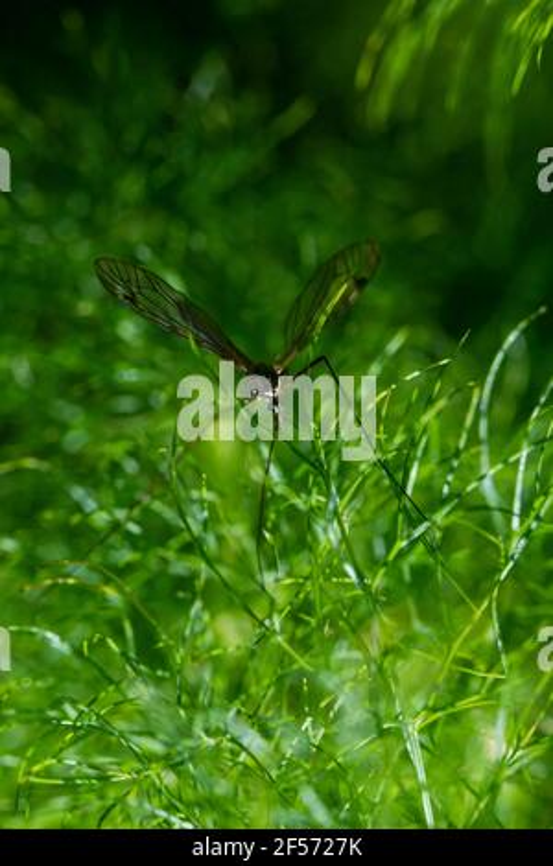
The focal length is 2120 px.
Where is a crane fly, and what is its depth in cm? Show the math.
Pixel: (299, 321)
Edges: (96, 273), (424, 516)
Size in the image = √((424 − 96)² + (516 − 273)²) = 408 px
True size ≈ 3.9 cm
Depth = focal length × true size ÷ size in the image = 2120 × 3.9 ÷ 408 = 20.3 cm
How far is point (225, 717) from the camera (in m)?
0.207
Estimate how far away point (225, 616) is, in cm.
25.4
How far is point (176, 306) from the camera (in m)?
0.193
